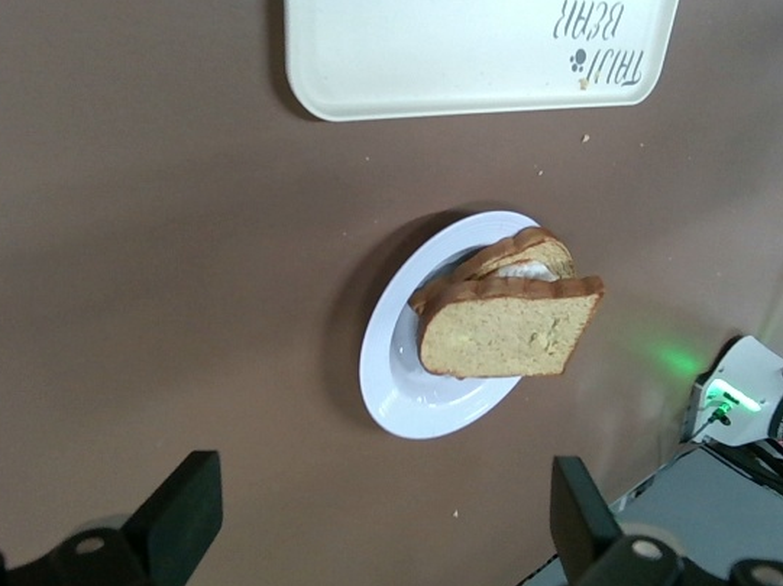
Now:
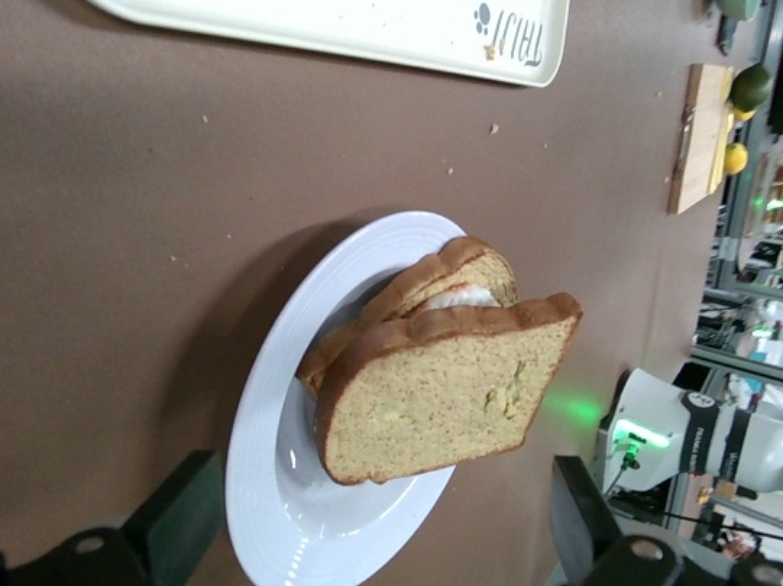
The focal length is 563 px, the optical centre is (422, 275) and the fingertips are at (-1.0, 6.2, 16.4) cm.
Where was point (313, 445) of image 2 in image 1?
[415, 347]
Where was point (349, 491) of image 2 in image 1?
[439, 379]
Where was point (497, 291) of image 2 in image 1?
[555, 266]
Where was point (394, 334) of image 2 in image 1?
[466, 290]
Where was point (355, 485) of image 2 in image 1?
[441, 376]
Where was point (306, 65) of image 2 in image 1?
[432, 121]
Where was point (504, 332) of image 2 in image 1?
[541, 298]
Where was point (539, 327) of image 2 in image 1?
[568, 298]
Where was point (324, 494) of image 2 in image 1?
[423, 378]
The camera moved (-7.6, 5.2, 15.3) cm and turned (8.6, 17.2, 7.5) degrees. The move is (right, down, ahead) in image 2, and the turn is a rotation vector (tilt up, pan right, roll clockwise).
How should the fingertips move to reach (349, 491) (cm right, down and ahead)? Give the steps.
Same point in image 1: (439, 379)
Lens distortion: small
With the camera's turn undone = (439, 379) rotated by (-8.6, -17.2, -7.5) degrees = (284, 483)
Shift in x = 284 - 349 = -65 px
Pixels from centre = 284 - 422 = -138 px
Depth = (focal length * move right - pixels from centre * move ahead) / shift = (563 * (-7.6) - (-138) * 15.3) / (-65) = (-4278.8 - (-2111.4)) / (-65) = -2167.4 / (-65) = 33.3 cm
Right of the camera = (x - centre x) * depth / focal length = (349 - 422) * 33.3 / 563 = -4.3 cm
Down from the camera = (y - centre y) * depth / focal length = (491 - 275) * 33.3 / 563 = 12.8 cm
From the fingertips = (right, down, depth) - fingertips = (-4.3, 12.8, 33.3) - (-1.0, 6.2, 16.4) = (-3.3, 6.6, 16.9) cm
Between the fingers? no
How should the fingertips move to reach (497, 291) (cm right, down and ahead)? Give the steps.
Same point in image 1: (555, 266)
Lens distortion: small
With the camera's turn undone = (555, 266) rotated by (-8.6, -17.2, -7.5) degrees = (387, 344)
Shift in x = 387 - 497 = -110 px
Pixels from centre = 387 - 422 = -35 px
Depth = (focal length * move right - pixels from centre * move ahead) / shift = (563 * (-7.6) - (-35) * 15.3) / (-110) = (-4278.8 - (-535.5)) / (-110) = -3743.3 / (-110) = 34.0 cm
Right of the camera = (x - centre x) * depth / focal length = (497 - 422) * 34.0 / 563 = 4.5 cm
Down from the camera = (y - centre y) * depth / focal length = (291 - 275) * 34.0 / 563 = 1.0 cm
From the fingertips = (right, down, depth) - fingertips = (4.5, 1.0, 34.0) - (-1.0, 6.2, 16.4) = (5.5, -5.2, 17.6) cm
Between the fingers? no
